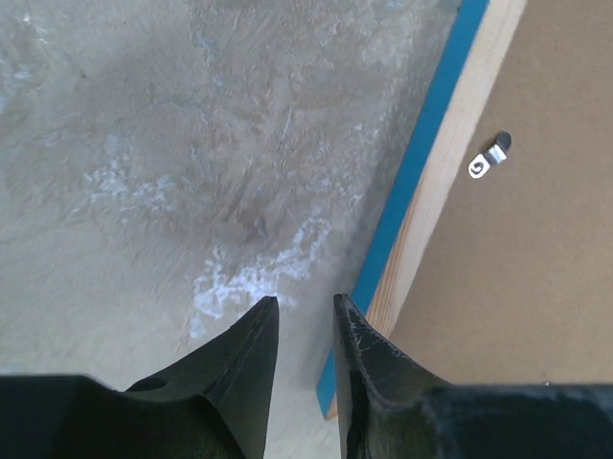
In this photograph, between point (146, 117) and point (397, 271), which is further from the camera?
point (397, 271)

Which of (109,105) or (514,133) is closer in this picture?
(109,105)

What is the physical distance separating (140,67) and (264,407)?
0.119 meters

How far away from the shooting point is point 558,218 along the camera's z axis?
0.639ft

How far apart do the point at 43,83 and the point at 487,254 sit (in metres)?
0.196

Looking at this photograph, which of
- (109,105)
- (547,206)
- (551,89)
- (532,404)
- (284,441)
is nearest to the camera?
(532,404)

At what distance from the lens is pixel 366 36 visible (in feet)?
0.505

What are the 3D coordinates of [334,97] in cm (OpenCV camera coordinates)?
(1.1, -5.1, 16.0)

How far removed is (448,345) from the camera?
214 mm

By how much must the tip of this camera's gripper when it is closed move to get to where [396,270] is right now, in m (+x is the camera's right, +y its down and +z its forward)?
(0.039, -0.009, 0.028)

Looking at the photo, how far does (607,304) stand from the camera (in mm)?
217

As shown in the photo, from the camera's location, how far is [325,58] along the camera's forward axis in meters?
0.154

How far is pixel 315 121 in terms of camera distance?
162 mm

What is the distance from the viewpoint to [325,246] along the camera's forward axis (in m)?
0.181

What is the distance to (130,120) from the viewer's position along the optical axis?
150 mm

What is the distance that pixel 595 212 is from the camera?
19.5 cm

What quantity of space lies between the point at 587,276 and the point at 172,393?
0.732ft

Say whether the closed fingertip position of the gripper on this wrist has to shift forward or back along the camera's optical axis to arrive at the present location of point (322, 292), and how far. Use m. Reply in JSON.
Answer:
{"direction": "forward", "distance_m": 0.041}

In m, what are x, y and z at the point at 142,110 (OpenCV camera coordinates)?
(-0.058, -0.043, 0.150)

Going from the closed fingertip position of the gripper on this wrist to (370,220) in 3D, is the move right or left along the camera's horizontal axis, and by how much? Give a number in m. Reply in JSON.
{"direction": "right", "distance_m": 0.028}

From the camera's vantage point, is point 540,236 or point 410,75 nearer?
point 410,75

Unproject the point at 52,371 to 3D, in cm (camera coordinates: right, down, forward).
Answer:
(-11.1, 6.2, 18.4)

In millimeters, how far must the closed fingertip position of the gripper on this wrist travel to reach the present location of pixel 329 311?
48

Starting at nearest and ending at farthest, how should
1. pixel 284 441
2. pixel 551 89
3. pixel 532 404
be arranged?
pixel 532 404 < pixel 551 89 < pixel 284 441

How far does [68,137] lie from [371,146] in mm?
112

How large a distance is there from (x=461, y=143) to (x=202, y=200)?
10.5 centimetres
